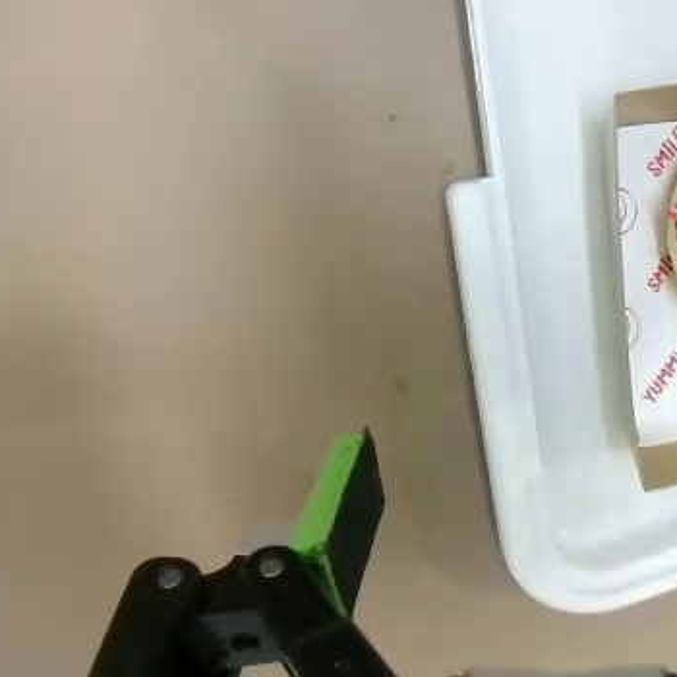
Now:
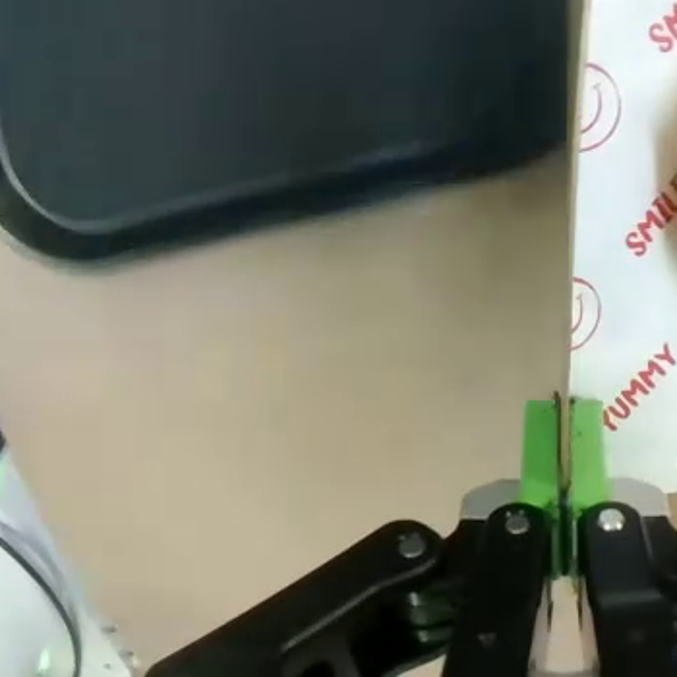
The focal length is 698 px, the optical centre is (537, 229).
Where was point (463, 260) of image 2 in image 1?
out of view
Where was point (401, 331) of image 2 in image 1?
[154, 25]
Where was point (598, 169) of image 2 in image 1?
moved
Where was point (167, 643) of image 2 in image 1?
out of view
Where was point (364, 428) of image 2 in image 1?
[98, 154]
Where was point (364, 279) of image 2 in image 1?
out of view
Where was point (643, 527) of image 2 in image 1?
on the gripper
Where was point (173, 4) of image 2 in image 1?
out of view
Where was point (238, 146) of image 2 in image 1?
out of view
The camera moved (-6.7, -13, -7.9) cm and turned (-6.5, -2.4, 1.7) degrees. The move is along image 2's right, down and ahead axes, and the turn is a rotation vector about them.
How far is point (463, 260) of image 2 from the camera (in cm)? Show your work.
Match in image 1: out of view, so can't triangulate
Depth by eye ≈ 27.9 cm
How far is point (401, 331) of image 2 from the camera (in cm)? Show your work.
Match in image 1: (154, 25)
Lens distortion: too large to triangulate
Depth by eye ≈ 27.9 cm
